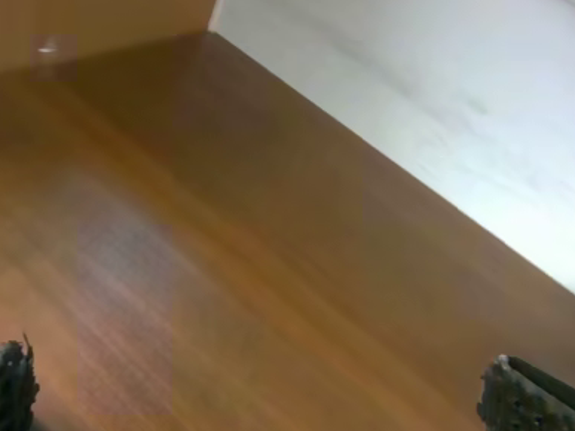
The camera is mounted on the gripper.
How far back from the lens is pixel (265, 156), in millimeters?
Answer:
about 736 millimeters
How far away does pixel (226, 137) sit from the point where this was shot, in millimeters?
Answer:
about 723 millimeters
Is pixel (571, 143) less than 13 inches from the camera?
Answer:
no
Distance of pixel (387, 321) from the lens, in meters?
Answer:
about 0.603 meters
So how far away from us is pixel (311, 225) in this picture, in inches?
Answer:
about 26.4 inches
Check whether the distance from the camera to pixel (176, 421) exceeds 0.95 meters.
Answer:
no
